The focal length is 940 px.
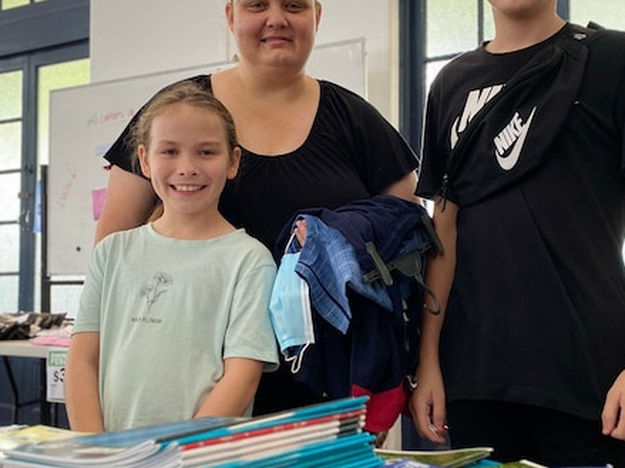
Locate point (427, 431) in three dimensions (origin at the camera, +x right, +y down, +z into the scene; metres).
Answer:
(0.18, 0.31, 1.46)

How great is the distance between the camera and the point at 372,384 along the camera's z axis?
142cm

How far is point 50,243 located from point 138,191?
3203 millimetres

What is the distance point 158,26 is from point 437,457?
12.3 feet

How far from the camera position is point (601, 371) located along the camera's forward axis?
134cm

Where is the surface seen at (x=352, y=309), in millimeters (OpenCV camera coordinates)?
(61, 115, 1436)

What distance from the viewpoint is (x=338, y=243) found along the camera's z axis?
4.42ft

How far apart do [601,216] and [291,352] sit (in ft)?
1.65

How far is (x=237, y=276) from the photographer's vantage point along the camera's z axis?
1.40 m

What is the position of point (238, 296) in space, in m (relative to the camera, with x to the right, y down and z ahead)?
(-0.11, 0.09, 1.39)

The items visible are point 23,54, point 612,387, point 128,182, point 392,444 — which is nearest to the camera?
point 612,387

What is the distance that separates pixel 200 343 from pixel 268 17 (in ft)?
1.75

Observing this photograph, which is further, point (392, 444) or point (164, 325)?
point (392, 444)

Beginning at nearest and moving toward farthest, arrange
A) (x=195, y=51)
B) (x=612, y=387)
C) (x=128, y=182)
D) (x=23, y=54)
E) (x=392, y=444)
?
(x=612, y=387), (x=128, y=182), (x=392, y=444), (x=195, y=51), (x=23, y=54)

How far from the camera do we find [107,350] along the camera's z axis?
1439 millimetres

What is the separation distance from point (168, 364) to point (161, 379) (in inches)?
0.9

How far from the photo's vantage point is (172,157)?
4.78ft

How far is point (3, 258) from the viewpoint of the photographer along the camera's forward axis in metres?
5.25

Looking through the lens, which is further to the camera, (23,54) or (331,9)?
(23,54)

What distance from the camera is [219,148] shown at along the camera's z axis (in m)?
1.46

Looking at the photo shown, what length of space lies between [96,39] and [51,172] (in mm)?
697

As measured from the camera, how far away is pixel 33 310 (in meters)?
5.03
